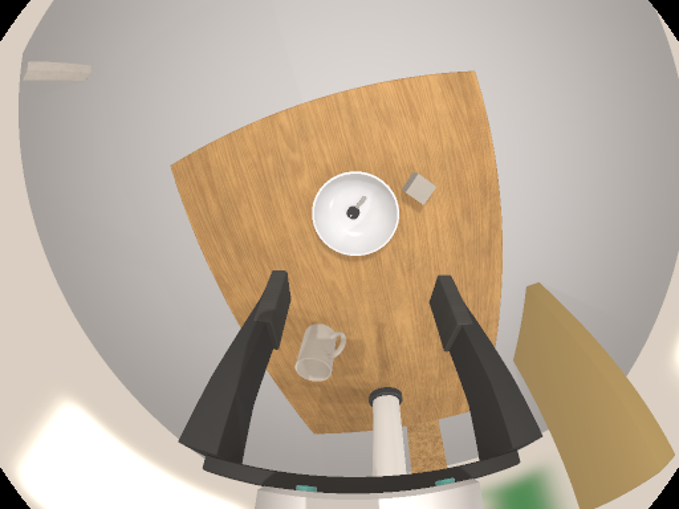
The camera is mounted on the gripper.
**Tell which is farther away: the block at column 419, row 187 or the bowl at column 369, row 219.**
bowl

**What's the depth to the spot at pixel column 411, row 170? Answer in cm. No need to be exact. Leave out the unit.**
37

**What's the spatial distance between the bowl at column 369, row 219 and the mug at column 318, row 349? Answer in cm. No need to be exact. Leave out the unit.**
25

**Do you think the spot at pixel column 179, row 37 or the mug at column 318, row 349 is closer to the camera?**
mug at column 318, row 349

